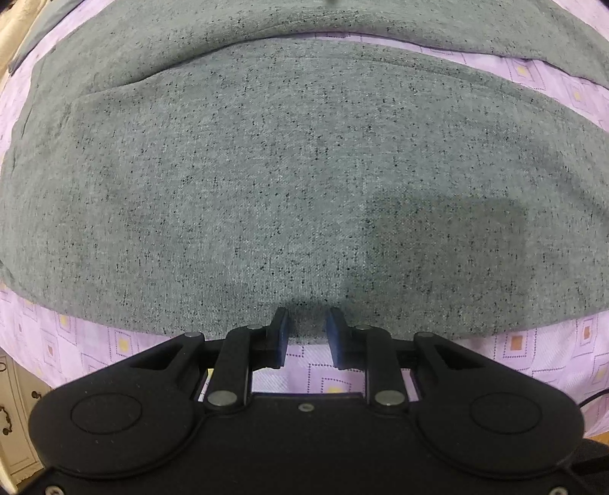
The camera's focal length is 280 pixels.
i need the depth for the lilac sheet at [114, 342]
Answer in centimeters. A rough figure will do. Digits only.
14

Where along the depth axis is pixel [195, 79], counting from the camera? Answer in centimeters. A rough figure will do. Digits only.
15

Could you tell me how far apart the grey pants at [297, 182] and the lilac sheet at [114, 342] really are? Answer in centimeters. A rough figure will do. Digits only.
15

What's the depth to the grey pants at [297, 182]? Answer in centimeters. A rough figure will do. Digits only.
14

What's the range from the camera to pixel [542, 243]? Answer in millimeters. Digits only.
121

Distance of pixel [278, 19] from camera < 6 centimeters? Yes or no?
no

